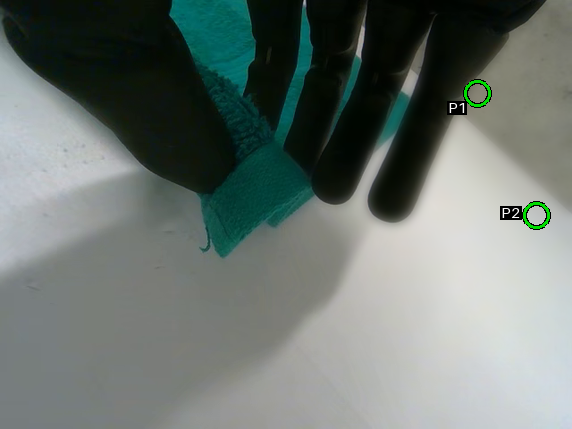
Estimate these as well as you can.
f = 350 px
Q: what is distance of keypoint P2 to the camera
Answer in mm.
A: about 442 mm
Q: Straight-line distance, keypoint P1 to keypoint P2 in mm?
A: about 208 mm
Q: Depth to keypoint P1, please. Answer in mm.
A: about 533 mm
